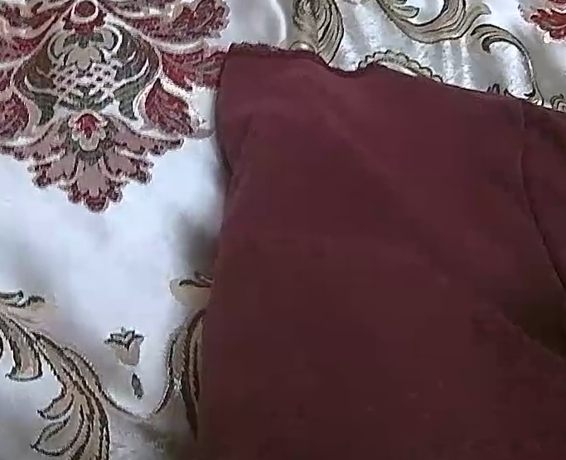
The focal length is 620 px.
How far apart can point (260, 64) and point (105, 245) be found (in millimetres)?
128

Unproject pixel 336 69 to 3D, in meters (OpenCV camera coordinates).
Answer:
(0.030, -0.089, 0.334)

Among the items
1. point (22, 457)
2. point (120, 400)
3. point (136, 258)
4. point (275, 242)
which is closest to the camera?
point (22, 457)

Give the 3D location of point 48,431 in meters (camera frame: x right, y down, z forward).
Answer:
(-0.076, 0.064, 0.183)

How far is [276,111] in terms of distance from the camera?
0.288 m

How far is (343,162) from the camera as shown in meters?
0.269

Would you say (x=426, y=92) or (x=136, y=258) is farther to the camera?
(x=426, y=92)

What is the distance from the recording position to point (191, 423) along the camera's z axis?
205 mm

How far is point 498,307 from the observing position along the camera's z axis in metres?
0.226

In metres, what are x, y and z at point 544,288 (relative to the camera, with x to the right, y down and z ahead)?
(0.109, 0.021, 0.240)

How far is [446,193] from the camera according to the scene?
0.271 metres

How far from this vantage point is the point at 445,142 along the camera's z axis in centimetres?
30.5

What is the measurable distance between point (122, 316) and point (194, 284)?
0.109 ft

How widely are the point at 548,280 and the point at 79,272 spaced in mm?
194

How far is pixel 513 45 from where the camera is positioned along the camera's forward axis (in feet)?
1.195

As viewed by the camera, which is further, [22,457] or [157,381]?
[157,381]

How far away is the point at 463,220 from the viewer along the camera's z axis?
0.853 ft

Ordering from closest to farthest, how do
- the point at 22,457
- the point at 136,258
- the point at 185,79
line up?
the point at 22,457 < the point at 136,258 < the point at 185,79

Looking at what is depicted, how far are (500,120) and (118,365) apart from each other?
0.228 m

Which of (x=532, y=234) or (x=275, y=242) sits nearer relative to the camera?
(x=275, y=242)

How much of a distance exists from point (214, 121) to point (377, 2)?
0.153 meters

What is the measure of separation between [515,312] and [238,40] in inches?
8.08

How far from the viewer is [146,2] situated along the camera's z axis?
330mm
